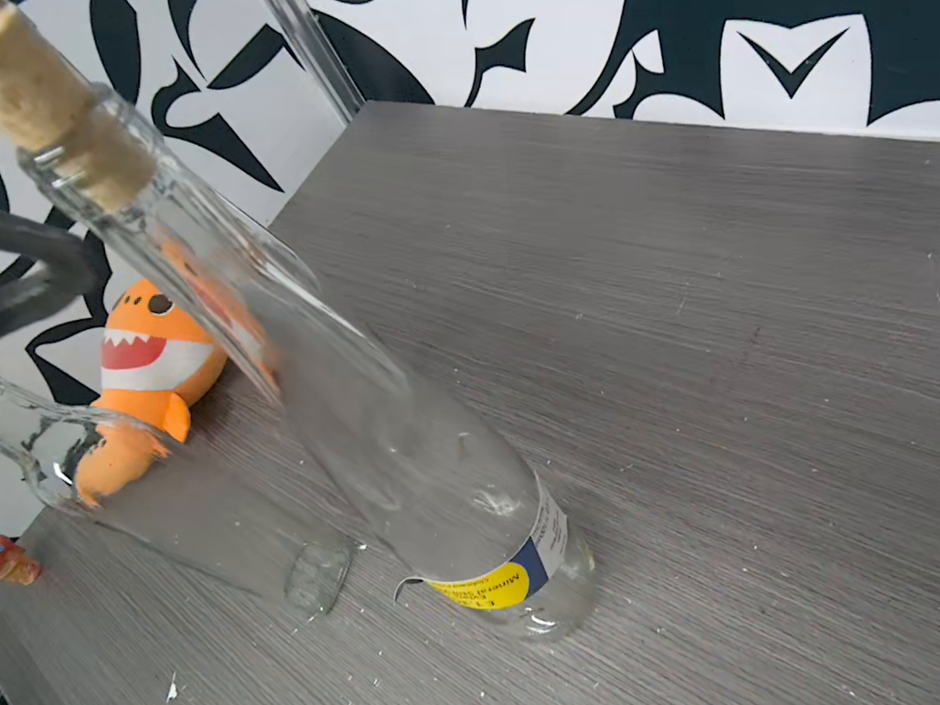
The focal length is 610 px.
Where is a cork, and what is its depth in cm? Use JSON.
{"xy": [12, 79], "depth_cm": 12.3}
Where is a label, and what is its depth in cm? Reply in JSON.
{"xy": [518, 578], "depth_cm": 28.9}
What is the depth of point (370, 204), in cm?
71.8
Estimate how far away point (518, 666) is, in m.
0.381
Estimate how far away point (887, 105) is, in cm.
47.9
